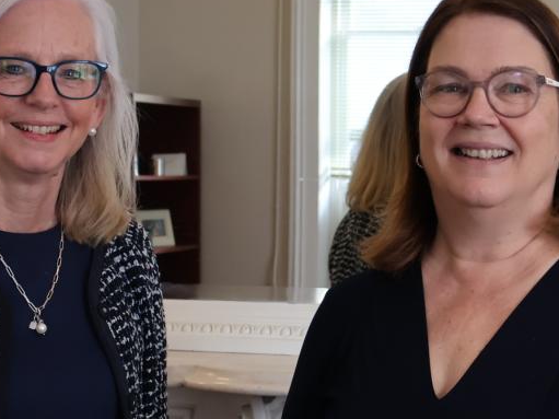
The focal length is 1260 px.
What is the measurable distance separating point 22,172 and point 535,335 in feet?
2.50

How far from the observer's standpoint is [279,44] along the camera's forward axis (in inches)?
111

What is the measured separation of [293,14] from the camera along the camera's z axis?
9.21 feet

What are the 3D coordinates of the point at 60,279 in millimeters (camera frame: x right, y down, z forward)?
(-305, 97, 1752)

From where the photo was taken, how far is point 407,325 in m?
1.43

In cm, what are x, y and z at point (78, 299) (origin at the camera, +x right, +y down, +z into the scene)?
(-28, 12, 175)

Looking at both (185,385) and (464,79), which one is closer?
(464,79)

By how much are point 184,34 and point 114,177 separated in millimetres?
1046

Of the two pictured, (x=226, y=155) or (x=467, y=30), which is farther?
(x=226, y=155)

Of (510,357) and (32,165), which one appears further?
(32,165)

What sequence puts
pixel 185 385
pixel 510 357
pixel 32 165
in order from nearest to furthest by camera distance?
pixel 510 357 → pixel 32 165 → pixel 185 385

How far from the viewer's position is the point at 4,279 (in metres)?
1.71

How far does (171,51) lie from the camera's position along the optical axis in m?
2.86

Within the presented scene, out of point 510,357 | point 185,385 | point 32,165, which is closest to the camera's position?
point 510,357

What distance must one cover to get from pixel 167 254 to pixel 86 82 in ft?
3.86

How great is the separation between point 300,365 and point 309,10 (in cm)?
144

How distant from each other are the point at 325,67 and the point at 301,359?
1.34m

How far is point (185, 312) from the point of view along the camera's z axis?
2.88 metres

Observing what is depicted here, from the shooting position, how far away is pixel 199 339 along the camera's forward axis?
9.43 ft

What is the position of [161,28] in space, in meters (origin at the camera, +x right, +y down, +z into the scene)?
(-0.27, -0.41, 2.86)

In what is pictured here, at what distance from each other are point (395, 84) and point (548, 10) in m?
1.32

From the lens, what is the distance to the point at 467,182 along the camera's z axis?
1.37 m

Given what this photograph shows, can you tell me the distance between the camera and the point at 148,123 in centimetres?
290
